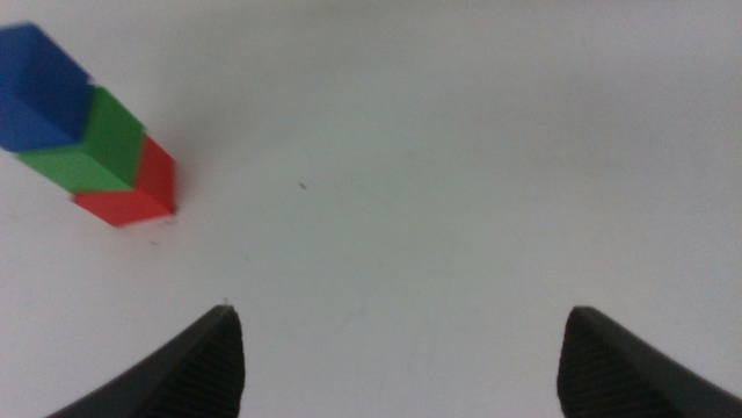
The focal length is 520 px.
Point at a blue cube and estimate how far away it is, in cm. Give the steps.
Pixel: (44, 88)
Opposite edges: (45, 35), (45, 148)
Apparent size = 148 - 35 = 113 px
Physical size ≈ 6.4 cm
Depth = focal length · physical size / apparent size = 520 · 6.4 / 113 = 29.5 cm
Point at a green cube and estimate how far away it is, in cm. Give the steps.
Pixel: (91, 166)
Opposite edges: (59, 184), (133, 117)
Apparent size = √((133 - 59)² + (184 - 117)²) = 100 px
Physical size ≈ 6.5 cm
Depth = focal length · physical size / apparent size = 520 · 6.5 / 100 = 33.8 cm
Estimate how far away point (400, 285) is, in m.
0.378
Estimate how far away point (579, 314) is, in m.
0.111
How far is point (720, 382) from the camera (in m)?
0.324
